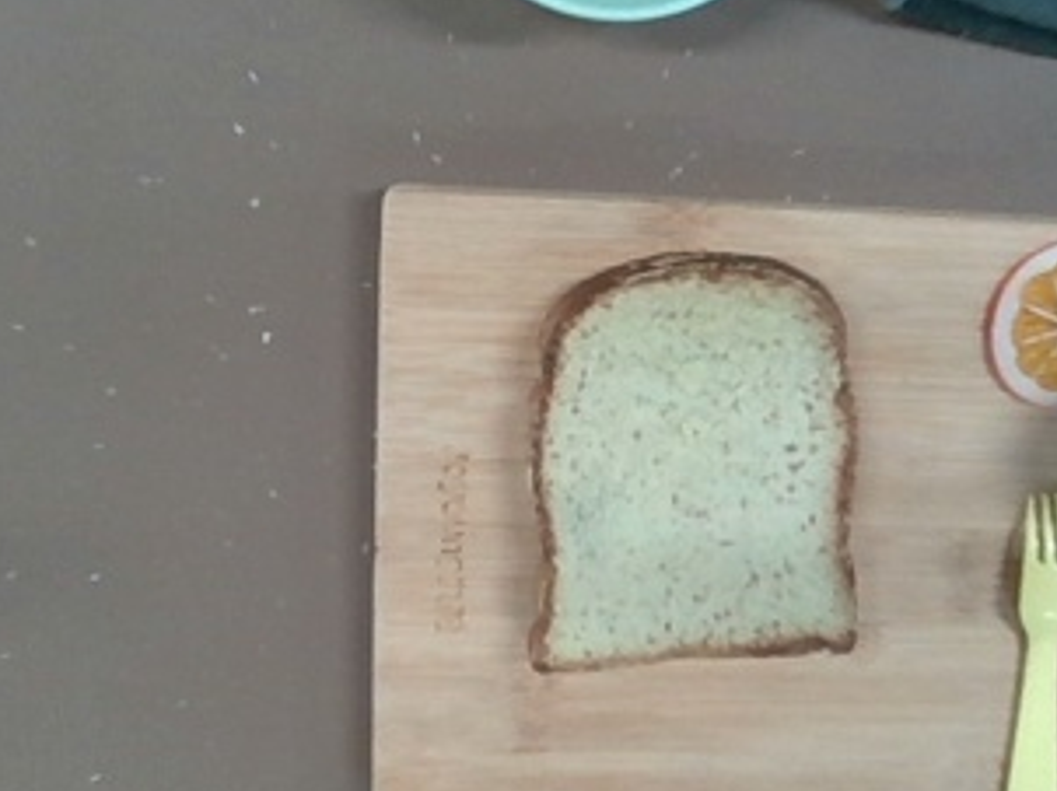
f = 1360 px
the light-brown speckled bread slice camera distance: 46 centimetres
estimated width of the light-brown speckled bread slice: 11 centimetres
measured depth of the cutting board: 51 centimetres
